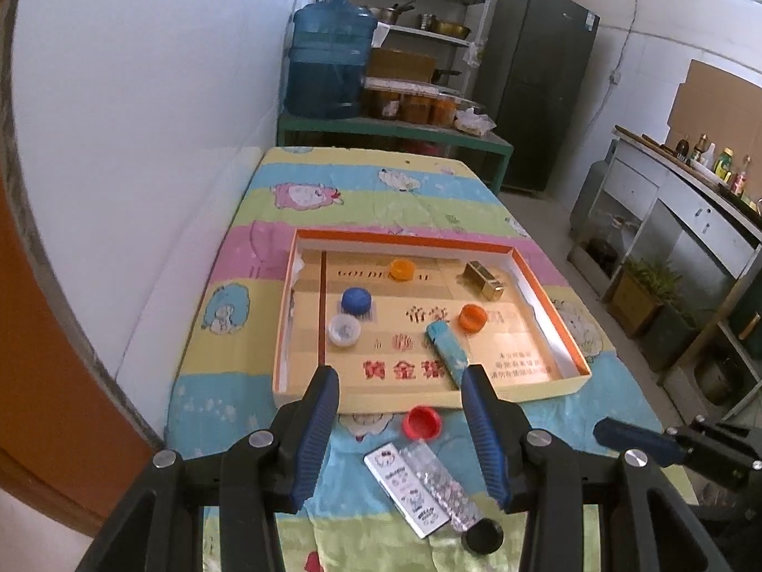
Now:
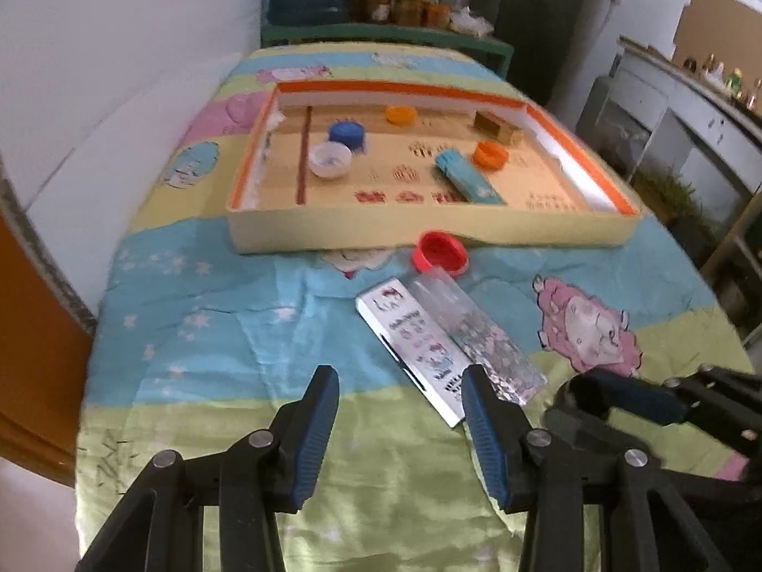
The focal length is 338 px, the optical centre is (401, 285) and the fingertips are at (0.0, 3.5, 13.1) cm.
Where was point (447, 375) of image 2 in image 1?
[419, 509]
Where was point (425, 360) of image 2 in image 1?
[406, 499]
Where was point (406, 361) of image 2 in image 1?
[394, 499]
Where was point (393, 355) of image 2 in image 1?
[387, 494]
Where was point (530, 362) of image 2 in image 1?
[473, 502]
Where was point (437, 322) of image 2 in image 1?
[416, 475]
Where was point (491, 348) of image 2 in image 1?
[448, 495]
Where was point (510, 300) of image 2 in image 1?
[468, 454]
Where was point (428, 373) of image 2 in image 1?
[408, 507]
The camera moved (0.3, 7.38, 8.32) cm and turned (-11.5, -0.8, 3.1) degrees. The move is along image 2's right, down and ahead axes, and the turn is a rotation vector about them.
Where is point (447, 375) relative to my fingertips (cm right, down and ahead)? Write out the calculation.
Match in image 1: (419, 509)
Lens distortion: too large to triangulate
Depth by eye ~ 14.2 cm
Right of the camera = (x - centre x) * depth / focal length = (447 - 401) * 14.2 / 338 = 1.9 cm
Down from the camera = (y - centre y) * depth / focal length = (375 - 285) * 14.2 / 338 = 3.8 cm
Offset = (right, down, depth) - fingertips = (1.9, 3.8, 14.2) - (0.0, 3.5, 13.1) = (1.9, 0.3, 1.1) cm
Between the fingers? maybe
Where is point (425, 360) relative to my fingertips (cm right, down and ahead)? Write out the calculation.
Match in image 1: (406, 499)
Lens distortion: too large to triangulate
Depth by eye ~ 14.6 cm
Right of the camera = (x - centre x) * depth / focal length = (425 - 401) * 14.6 / 338 = 1.0 cm
Down from the camera = (y - centre y) * depth / focal length = (360 - 285) * 14.6 / 338 = 3.2 cm
Offset = (right, down, depth) - fingertips = (1.0, 3.2, 14.6) - (0.0, 3.5, 13.1) = (1.0, -0.3, 1.5) cm
Between the fingers? no
